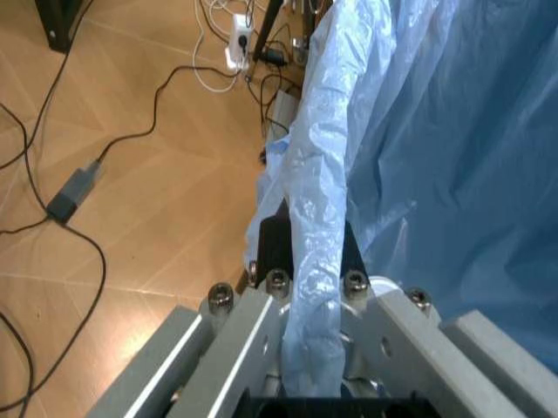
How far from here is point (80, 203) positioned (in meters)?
0.858

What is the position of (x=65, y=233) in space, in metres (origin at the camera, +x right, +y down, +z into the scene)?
(-0.622, 0.045, 0.818)

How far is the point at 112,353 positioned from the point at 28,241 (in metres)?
0.337

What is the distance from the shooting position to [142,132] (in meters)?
1.010

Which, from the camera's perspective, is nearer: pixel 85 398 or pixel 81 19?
pixel 85 398

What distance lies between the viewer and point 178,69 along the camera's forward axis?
116.5 centimetres

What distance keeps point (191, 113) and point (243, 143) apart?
8.72 inches

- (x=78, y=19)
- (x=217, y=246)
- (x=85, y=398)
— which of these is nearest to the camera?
(x=85, y=398)

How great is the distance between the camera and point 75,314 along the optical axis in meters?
0.757

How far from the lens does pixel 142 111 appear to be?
104.2 cm

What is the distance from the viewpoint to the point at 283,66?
1.372m

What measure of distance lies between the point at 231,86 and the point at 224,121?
0.155 meters

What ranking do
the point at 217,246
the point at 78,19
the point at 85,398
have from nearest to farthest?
1. the point at 85,398
2. the point at 217,246
3. the point at 78,19

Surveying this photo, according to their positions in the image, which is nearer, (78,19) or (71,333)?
(71,333)

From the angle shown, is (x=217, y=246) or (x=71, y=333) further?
(x=217, y=246)

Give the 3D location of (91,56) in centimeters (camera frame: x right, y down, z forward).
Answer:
(-70.9, -44.6, 105.6)

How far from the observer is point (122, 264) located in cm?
83.9

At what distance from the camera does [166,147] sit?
1.022m

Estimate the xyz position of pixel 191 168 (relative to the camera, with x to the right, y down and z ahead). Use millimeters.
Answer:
(-316, -121, 1025)

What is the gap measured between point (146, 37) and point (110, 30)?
0.132m

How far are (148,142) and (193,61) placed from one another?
37.4 centimetres

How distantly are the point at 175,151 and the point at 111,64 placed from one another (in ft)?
1.228

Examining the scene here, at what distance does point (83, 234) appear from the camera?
2.731 ft
